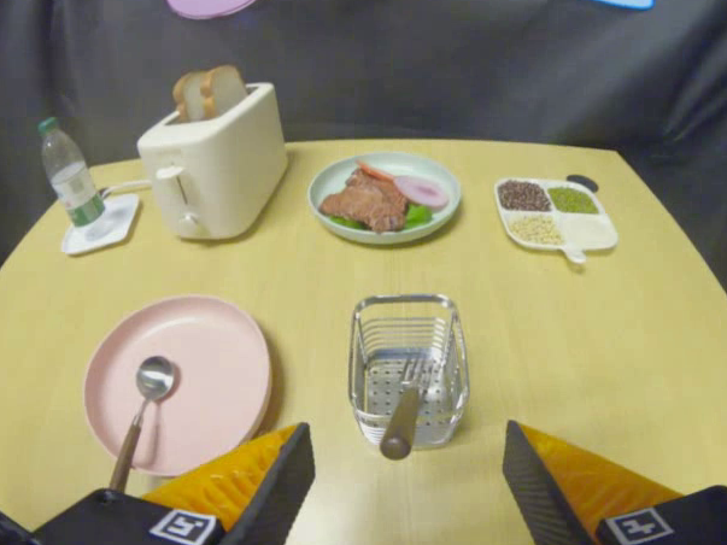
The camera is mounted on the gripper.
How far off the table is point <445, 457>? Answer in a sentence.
Measured up from the table, point <445, 457> is at 0.00 metres.
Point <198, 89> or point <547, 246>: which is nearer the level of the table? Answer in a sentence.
Of point <198, 89> and point <547, 246>, point <547, 246> is lower.
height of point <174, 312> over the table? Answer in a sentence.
Point <174, 312> is 0.02 metres above the table.
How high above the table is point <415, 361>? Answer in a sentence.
Relative to the table, the height of point <415, 361> is 0.02 metres.
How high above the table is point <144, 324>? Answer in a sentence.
Point <144, 324> is 0.02 metres above the table.
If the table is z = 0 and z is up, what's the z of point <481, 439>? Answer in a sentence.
Point <481, 439> is 0.00 metres above the table.
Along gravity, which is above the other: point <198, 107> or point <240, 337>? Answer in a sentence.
Of point <198, 107> and point <240, 337>, point <198, 107> is higher.
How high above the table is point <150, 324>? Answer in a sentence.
Point <150, 324> is 0.02 metres above the table.
